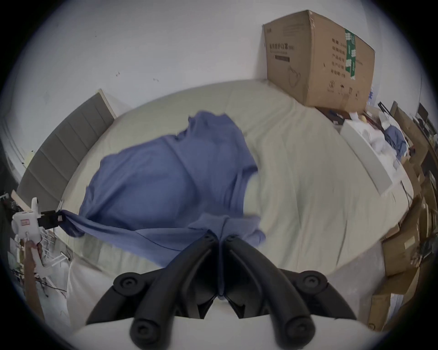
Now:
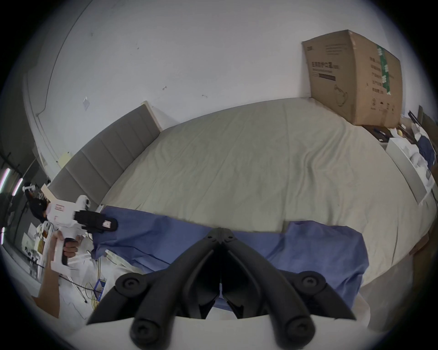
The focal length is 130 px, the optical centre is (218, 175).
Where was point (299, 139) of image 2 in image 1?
[234, 118]
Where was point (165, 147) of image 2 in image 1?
[113, 136]
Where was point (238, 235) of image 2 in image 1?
[149, 217]
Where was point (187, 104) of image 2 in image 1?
[139, 89]
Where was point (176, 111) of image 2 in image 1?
[129, 96]
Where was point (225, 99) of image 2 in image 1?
[177, 82]
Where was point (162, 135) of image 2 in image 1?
[115, 122]
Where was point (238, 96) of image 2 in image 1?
[189, 79]
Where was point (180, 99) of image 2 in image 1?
[132, 84]
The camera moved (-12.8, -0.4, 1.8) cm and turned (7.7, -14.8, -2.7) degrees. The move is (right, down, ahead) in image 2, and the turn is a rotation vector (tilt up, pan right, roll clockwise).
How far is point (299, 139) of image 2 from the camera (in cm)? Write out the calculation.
Match in image 1: (234, 118)
Lens distortion: too large to triangulate
Depth ≈ 41.9 cm
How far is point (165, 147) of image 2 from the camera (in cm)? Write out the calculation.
Match in image 1: (113, 136)
Lens distortion: too large to triangulate
Depth ≈ 78.0 cm
